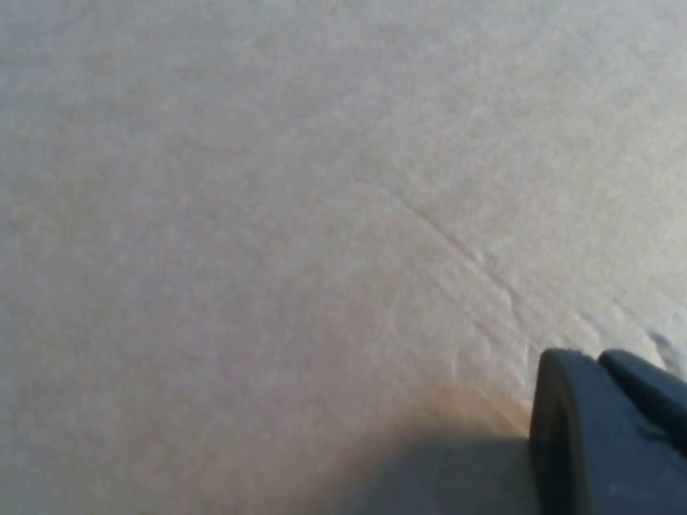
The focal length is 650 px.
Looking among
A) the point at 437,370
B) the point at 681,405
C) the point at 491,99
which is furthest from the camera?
the point at 491,99

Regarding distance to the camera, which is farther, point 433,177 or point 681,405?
point 433,177

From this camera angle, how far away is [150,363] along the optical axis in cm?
14.4

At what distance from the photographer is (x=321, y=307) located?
157 millimetres

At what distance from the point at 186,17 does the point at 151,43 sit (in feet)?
0.06

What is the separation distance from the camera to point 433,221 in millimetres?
178

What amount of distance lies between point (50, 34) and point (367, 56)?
9.8cm

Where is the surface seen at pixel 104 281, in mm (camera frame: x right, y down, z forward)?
(-55, 4, 154)

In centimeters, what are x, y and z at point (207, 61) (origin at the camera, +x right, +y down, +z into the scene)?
(-4.0, -6.3, 20.1)

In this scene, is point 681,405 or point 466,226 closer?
point 681,405

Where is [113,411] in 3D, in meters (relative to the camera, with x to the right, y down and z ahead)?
(-0.047, 0.031, 0.138)

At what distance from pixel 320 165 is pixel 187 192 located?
1.48 inches

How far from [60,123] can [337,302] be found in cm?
9.0

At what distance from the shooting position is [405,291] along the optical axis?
0.16m

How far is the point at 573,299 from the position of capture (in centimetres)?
17.5

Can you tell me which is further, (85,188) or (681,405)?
(85,188)

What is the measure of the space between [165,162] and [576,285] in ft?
0.38

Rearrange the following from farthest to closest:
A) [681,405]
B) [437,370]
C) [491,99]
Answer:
[491,99] → [437,370] → [681,405]

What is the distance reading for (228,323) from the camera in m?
0.15

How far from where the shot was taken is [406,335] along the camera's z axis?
0.16 metres

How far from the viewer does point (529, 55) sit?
0.761 ft

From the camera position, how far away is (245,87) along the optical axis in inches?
7.72

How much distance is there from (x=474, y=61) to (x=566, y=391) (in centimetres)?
15.3
